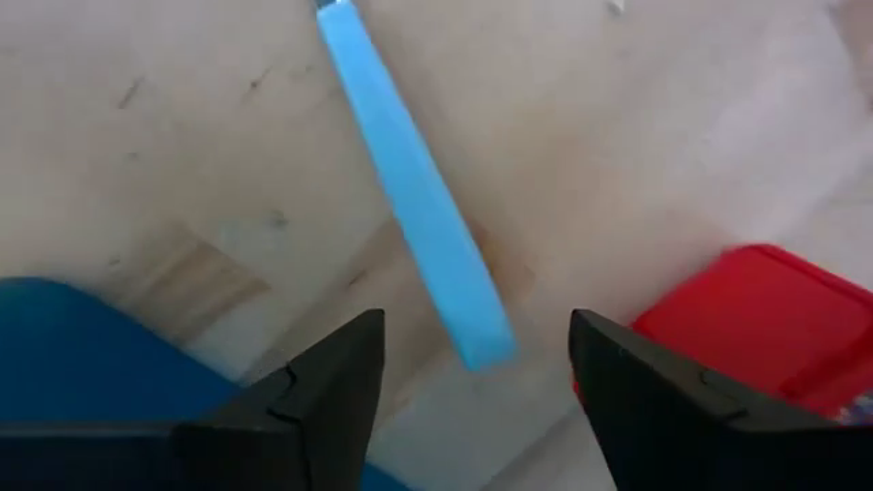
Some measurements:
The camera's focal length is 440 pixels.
<question>Should you shift left or right to be lined up with the blue spoon handle?</question>
<answer>left</answer>
<question>Along the viewing direction, how far away is the blue spoon handle (m)? A rough figure will do. Leave out the unit.</question>
<answer>0.10</answer>
<question>Along the hand's own axes, what displacement gets it to the red spice tin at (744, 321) (m)? A rough figure will do. Leave out the unit. Count left and up and forward as positive.</question>
<answer>-0.06, 0.00, 0.00</answer>
<question>The blue spoon handle: does the gripper go up or down in its camera picture to point straight at it?</question>
<answer>up</answer>
